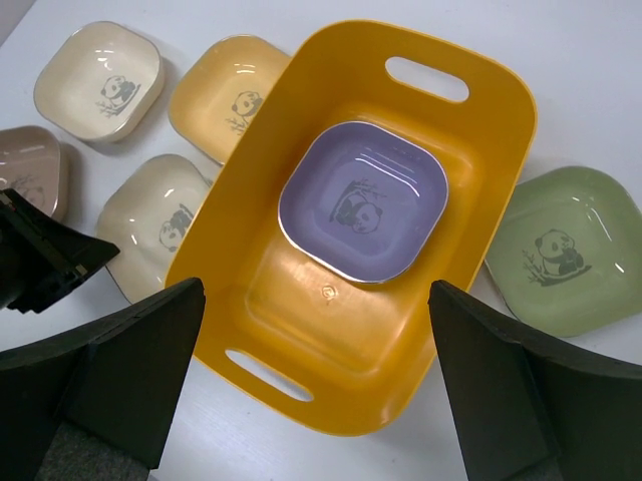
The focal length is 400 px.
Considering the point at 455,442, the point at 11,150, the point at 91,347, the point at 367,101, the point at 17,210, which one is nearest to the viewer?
the point at 91,347

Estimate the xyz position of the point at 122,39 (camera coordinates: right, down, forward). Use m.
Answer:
(-0.263, -0.252, 0.495)

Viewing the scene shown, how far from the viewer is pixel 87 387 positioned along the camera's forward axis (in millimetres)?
80

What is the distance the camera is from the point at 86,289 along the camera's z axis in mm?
435

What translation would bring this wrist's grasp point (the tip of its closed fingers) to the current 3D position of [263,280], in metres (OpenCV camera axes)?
(-0.063, 0.025, 0.260)

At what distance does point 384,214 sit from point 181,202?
229 millimetres

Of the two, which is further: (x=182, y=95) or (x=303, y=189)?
(x=182, y=95)

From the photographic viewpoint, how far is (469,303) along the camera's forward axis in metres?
0.11

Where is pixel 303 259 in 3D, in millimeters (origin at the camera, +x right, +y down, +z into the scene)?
(-27, 22, 408)

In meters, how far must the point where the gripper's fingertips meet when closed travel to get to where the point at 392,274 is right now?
0.22

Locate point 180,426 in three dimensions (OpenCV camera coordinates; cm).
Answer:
(-14.9, 18.8, 38.9)

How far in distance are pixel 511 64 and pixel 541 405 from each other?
455 millimetres

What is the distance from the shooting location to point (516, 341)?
86 millimetres

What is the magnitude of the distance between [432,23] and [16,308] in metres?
0.52

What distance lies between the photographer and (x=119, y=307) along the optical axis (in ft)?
1.40

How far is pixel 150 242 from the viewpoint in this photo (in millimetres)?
438

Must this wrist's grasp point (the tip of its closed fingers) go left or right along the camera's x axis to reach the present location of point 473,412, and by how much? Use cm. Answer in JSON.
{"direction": "right", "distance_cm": 4.4}

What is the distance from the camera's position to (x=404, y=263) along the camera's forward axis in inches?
14.25

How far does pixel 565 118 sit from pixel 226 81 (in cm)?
38.1

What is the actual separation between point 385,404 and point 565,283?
21.4 cm

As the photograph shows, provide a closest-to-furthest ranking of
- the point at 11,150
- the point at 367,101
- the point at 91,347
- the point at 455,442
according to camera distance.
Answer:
1. the point at 91,347
2. the point at 455,442
3. the point at 367,101
4. the point at 11,150

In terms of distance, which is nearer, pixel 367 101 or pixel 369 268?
pixel 369 268

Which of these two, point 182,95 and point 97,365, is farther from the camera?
point 182,95

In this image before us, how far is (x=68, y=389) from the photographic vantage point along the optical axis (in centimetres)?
7.4

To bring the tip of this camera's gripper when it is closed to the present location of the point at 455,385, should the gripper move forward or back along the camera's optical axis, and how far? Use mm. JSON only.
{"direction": "back", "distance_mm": 31}

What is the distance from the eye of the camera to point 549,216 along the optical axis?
1.275ft

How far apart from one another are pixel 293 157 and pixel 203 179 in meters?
0.11
